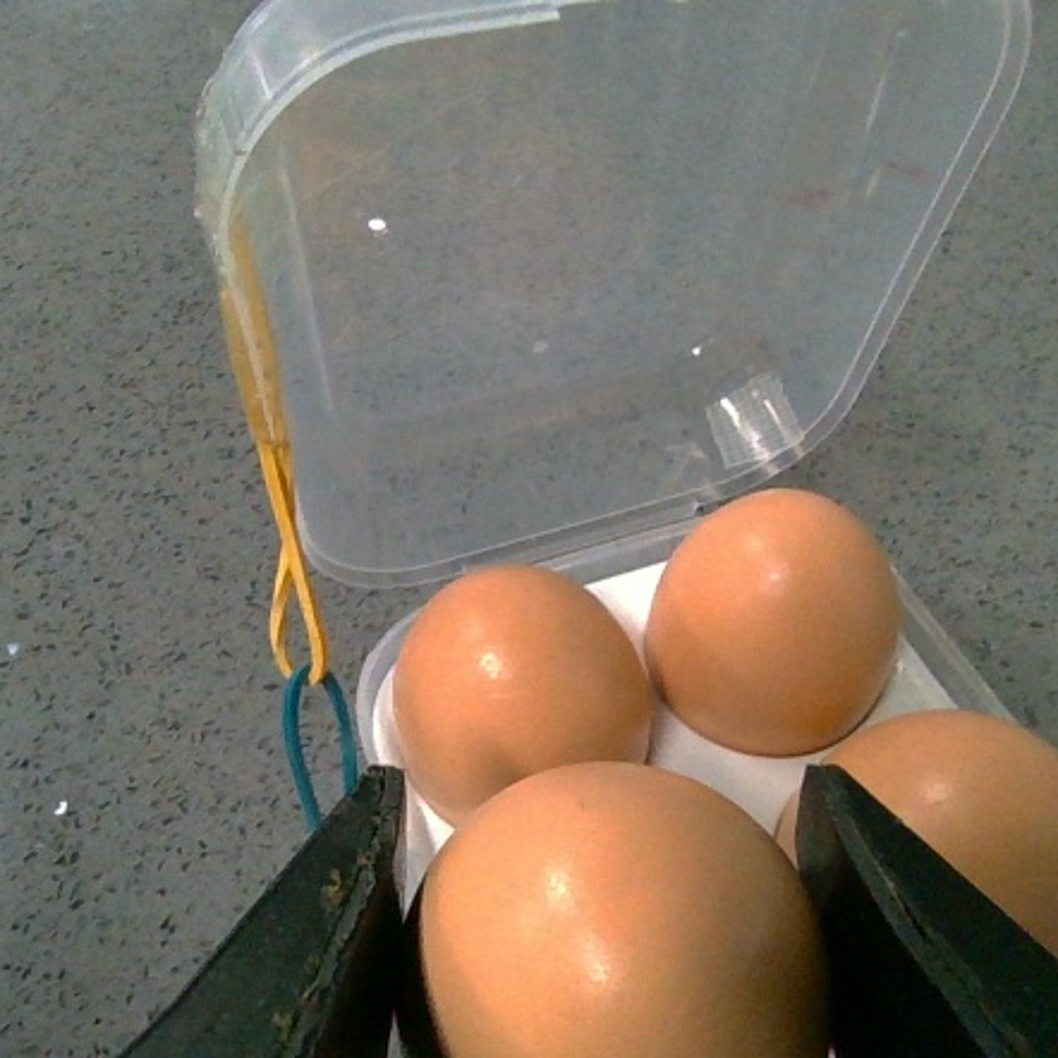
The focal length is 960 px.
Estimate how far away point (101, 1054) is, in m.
0.15
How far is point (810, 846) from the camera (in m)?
0.10
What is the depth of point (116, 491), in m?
0.23
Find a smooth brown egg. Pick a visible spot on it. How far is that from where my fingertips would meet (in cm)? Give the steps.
Where the fingertips would meet: pixel (579, 801), depth ≈ 10.0 cm
Smooth brown egg: pixel (520, 680), depth ≈ 12.9 cm
Ahead = object depth - fingertip depth = 12.9 - 10.0 = 2.9 cm
Right of the fingertips ≈ -0.6 cm
Down from the fingertips ≈ -1.0 cm
Total distance = sqrt(ahead^2 + right^2 + down^2) = sqrt(2.9^2 + (-0.6)^2 + (-1.0)^2) = 3.1 cm
